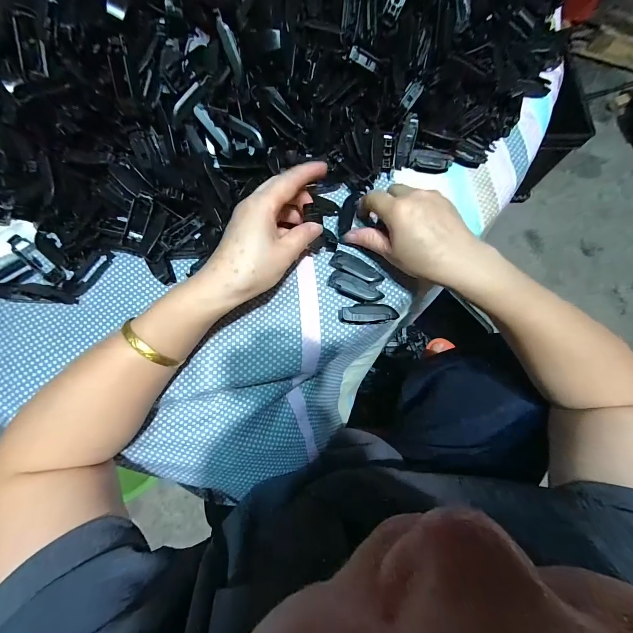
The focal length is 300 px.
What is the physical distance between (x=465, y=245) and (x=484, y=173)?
158 millimetres

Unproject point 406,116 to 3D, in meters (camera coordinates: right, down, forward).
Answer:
(0.095, -0.211, 0.317)

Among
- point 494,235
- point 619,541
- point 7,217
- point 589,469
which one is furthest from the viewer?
point 494,235

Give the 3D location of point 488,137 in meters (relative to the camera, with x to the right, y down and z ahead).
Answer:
(0.191, -0.198, 0.333)

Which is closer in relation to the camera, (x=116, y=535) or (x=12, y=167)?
(x=116, y=535)

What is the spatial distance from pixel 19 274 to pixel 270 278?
0.275 m

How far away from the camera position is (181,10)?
0.261 m

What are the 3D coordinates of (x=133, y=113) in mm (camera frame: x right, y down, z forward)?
(-163, -181, 267)

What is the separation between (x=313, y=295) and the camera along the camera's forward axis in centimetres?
30.3

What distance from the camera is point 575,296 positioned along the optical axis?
3.843 feet

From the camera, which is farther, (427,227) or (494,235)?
(494,235)

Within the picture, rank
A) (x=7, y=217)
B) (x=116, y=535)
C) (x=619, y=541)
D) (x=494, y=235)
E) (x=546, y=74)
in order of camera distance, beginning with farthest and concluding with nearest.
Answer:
1. (x=494, y=235)
2. (x=546, y=74)
3. (x=7, y=217)
4. (x=116, y=535)
5. (x=619, y=541)

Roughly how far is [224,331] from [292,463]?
0.599ft

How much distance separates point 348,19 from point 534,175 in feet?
4.228

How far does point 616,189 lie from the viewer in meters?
1.329

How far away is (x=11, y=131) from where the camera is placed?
26.3 cm

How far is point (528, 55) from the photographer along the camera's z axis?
32.4cm

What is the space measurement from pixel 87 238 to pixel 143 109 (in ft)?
0.433

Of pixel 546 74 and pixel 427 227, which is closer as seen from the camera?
pixel 427 227

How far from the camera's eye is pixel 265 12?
0.269 m

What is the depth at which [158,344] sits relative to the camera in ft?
0.731

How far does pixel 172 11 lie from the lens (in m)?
0.259

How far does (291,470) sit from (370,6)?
50.1 centimetres
